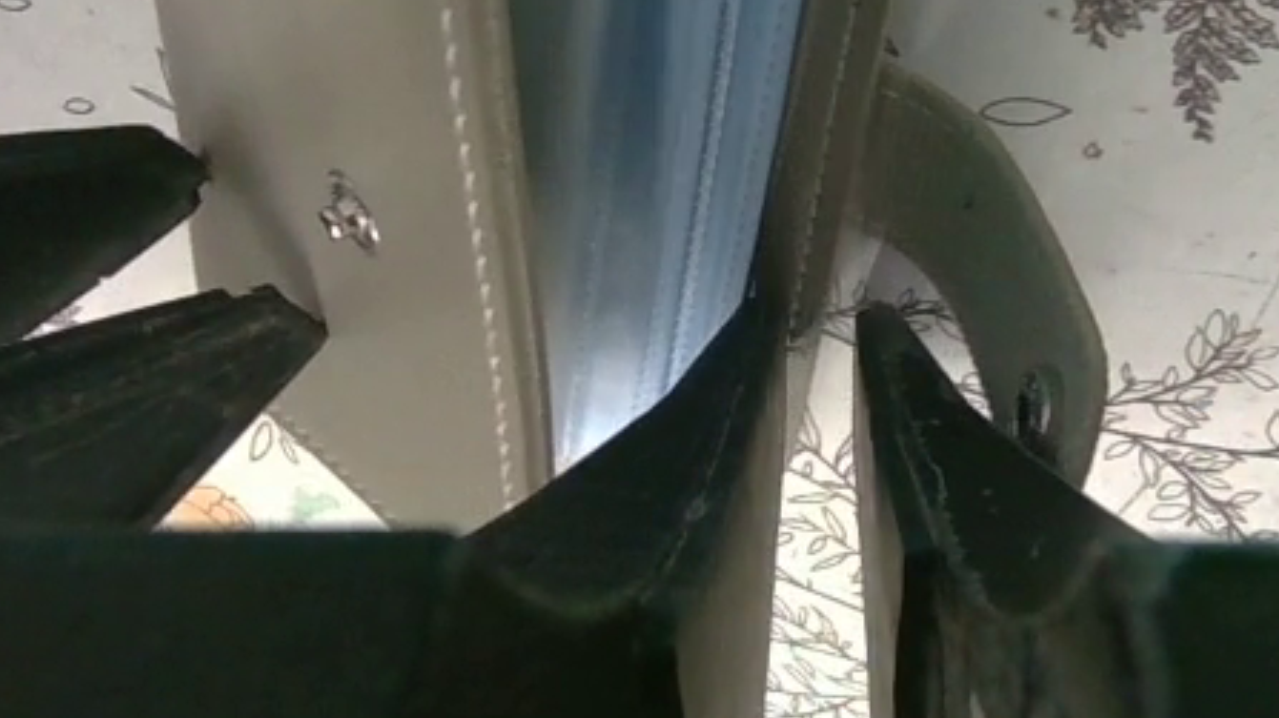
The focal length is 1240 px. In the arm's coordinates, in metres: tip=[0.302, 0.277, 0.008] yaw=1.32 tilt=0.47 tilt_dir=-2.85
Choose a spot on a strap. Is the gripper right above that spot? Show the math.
Strap: at (951, 207)
Where the gripper would land: (817, 332)
Error right in the picture ≈ 0.016 m
Error up in the picture ≈ 0.019 m
Picture right, in the arm's axes = (cos(yaw), sin(yaw)) = (cos(1.32), sin(1.32)) = (0.248, 0.969)
Picture up, in the arm's axes = (-sin(yaw), cos(yaw)) = (-0.969, 0.248)
Move = error right × picture right + error up × picture up = 0.016 × (0.248, 0.969) + 0.019 × (-0.969, 0.248) = (-0.014, 0.020) m
Target = tip + move = (0.302, 0.277) + (-0.014, 0.020) = (0.288, 0.297) m
Distance to move = √((-0.014)² + 0.020²) = 0.024 m
Lined up (within 0.02 m)? 0.024 ≥ 0.02, so no
